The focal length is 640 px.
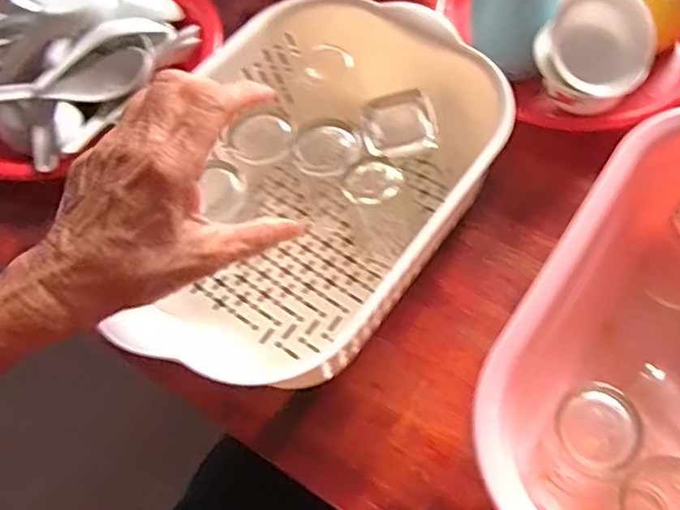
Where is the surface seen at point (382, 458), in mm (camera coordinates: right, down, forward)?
(31, 135, 440)

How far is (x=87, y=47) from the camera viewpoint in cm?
58.1

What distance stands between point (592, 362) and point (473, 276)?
10.7 cm

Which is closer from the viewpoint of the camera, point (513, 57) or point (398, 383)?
point (398, 383)

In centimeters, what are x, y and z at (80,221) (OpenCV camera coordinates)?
(-11.8, -1.7, 32.2)

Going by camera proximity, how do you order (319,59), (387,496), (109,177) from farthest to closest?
(319,59)
(387,496)
(109,177)

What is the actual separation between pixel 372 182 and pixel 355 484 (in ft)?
0.65

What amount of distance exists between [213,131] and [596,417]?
0.26 meters

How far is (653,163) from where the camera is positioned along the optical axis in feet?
1.29

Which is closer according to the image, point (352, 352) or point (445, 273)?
point (352, 352)

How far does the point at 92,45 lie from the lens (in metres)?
0.58

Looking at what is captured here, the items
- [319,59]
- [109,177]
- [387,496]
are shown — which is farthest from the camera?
[319,59]

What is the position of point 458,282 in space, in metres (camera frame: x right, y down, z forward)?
(0.091, 0.021, 0.483)

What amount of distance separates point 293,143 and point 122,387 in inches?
9.90

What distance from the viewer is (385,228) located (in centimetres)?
50.6

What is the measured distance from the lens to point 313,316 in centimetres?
48.9

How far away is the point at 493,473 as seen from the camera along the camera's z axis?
0.32 m

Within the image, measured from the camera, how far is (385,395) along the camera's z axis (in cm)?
45.8

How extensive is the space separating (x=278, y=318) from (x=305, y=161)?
11.8 centimetres

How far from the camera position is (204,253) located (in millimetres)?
334

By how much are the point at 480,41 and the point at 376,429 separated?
1.093 feet

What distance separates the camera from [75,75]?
581 millimetres
